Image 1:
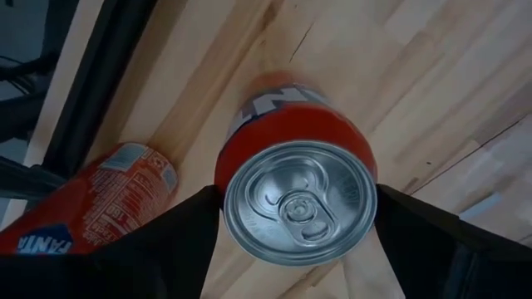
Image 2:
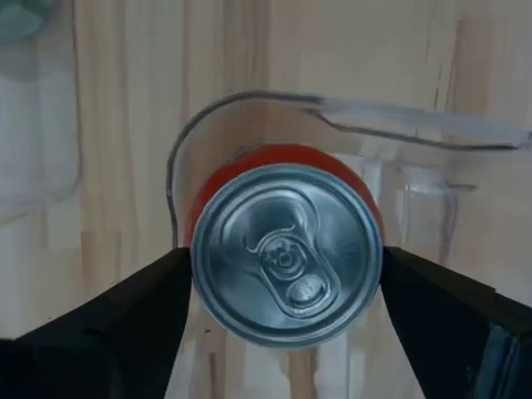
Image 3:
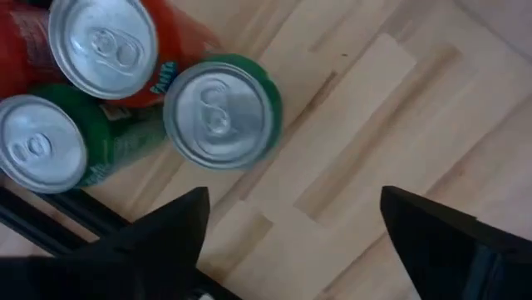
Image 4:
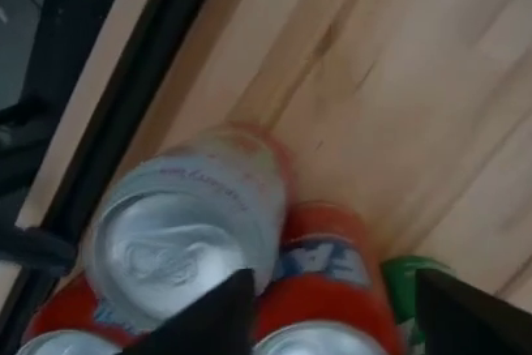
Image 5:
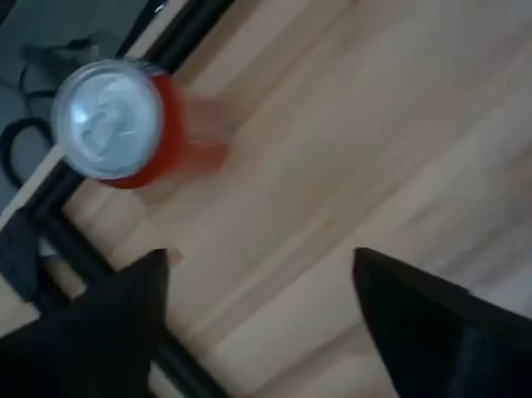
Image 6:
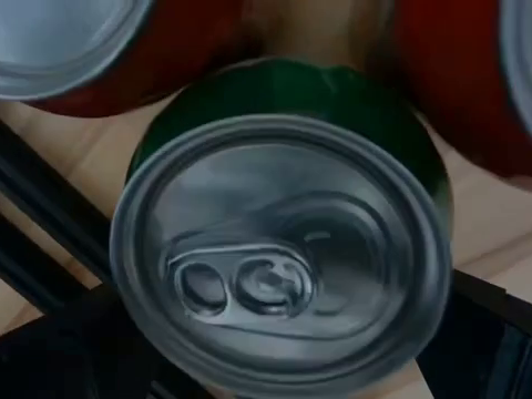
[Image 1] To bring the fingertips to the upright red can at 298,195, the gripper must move 0.001 m right, 0.007 m up and 0.010 m back.
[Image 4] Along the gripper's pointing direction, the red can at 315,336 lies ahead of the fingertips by 0.024 m.
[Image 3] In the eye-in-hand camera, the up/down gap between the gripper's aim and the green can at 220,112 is 0.028 m up.
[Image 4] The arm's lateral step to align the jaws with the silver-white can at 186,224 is 0.044 m left.
